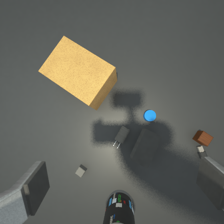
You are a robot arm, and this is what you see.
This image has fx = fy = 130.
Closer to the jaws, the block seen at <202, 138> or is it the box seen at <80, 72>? box
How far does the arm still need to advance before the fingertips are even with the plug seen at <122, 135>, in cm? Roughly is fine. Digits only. 25
